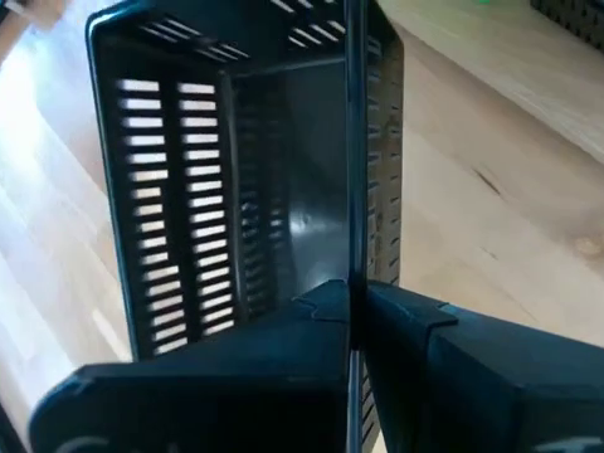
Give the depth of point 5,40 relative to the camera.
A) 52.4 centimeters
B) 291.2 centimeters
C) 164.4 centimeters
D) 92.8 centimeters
A)
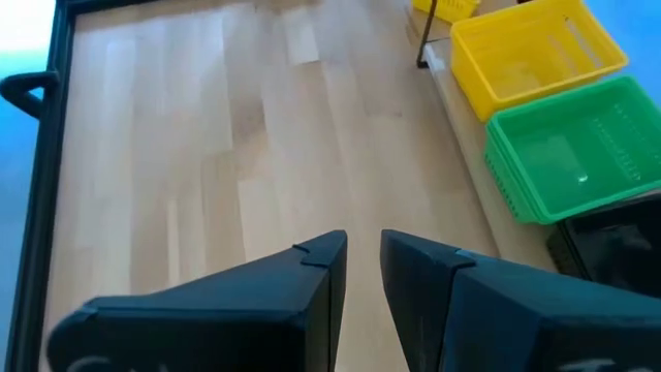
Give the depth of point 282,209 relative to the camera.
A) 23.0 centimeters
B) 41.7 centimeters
B)
